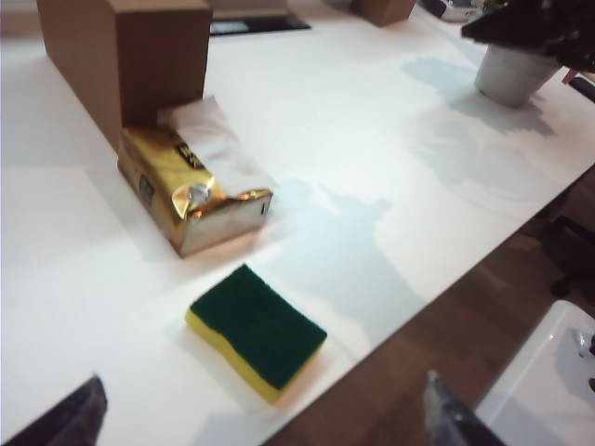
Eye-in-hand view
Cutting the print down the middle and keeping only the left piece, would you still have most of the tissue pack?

Yes

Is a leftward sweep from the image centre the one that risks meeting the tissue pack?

Yes

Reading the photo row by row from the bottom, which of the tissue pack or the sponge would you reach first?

The sponge

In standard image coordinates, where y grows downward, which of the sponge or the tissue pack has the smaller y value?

The tissue pack

